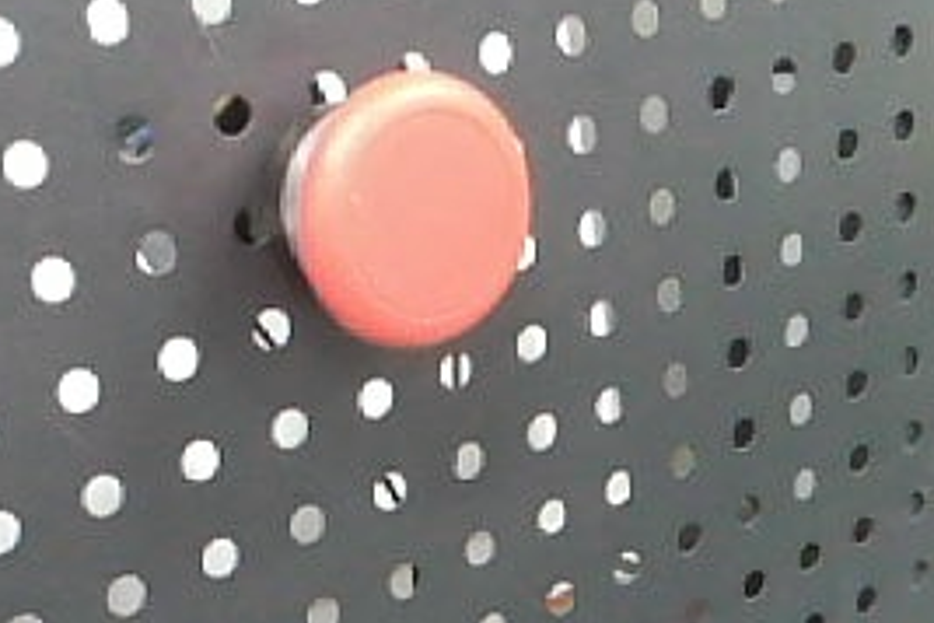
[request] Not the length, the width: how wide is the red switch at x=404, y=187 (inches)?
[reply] About 1.5 inches
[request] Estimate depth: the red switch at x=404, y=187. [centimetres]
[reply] About 23.6 centimetres
